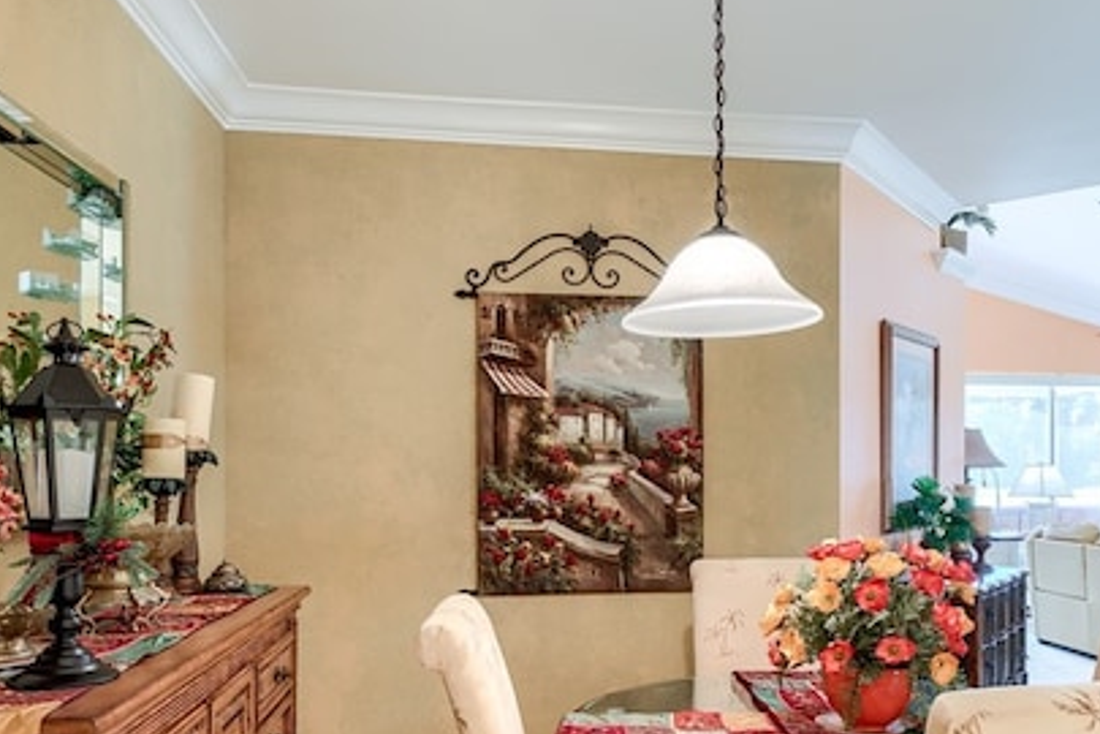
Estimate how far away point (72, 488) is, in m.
1.334
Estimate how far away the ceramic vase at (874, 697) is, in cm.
189.6
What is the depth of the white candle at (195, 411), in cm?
232.4
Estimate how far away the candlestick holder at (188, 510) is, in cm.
225.8
